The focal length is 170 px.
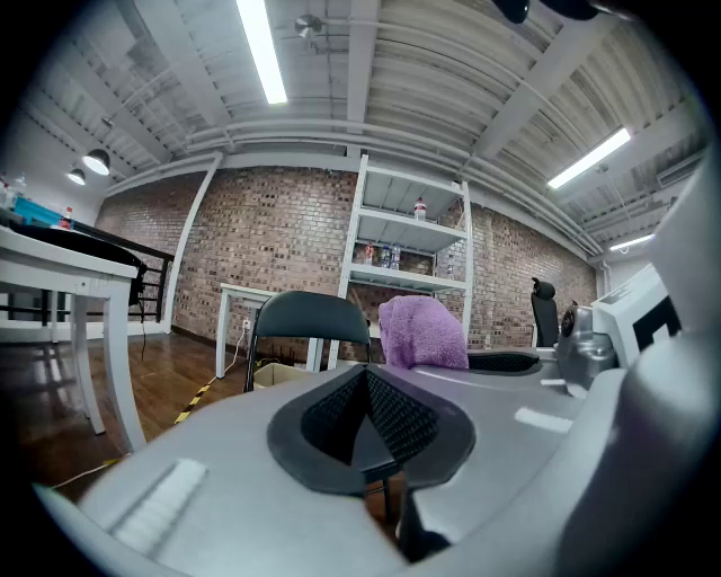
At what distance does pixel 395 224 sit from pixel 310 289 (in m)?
1.047

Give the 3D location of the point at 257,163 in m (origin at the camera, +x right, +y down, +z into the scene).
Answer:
(-1.412, -1.655, 1.818)

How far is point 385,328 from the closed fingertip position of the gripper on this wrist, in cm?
4.1

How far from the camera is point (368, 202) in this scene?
1.761 metres

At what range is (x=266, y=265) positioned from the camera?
1705mm

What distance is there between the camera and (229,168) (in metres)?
1.783

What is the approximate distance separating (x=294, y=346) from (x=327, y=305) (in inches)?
47.66

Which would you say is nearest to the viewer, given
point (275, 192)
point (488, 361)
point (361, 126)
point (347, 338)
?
point (488, 361)

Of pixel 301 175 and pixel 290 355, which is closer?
pixel 290 355

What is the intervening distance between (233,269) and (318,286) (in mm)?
1021

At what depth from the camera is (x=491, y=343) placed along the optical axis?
6.072 feet

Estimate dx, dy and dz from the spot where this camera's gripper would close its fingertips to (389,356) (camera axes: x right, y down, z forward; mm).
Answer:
(16, 8, 28)

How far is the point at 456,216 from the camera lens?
2.003 m

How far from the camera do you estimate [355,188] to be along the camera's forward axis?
1.889 metres

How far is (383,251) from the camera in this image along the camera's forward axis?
1294 mm

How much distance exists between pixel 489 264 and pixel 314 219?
230.6 cm

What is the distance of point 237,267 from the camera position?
1.673 metres

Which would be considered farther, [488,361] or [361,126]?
[361,126]

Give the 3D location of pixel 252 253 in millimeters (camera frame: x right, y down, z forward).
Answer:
(-1212, -360, 1707)

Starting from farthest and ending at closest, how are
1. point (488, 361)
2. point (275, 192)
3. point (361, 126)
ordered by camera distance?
point (275, 192) → point (361, 126) → point (488, 361)

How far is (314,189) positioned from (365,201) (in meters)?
0.649

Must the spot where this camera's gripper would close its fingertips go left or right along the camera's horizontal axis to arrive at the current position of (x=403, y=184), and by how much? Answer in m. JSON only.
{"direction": "right", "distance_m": 0.372}

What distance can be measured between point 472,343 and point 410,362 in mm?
2255

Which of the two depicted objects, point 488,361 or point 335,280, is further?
point 335,280

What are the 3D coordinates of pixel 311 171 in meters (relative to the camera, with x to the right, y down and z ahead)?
(-0.623, -1.428, 1.869)

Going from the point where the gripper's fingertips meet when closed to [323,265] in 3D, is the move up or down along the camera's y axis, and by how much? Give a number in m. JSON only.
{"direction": "up", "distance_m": 0.260}

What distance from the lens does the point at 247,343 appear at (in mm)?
1558
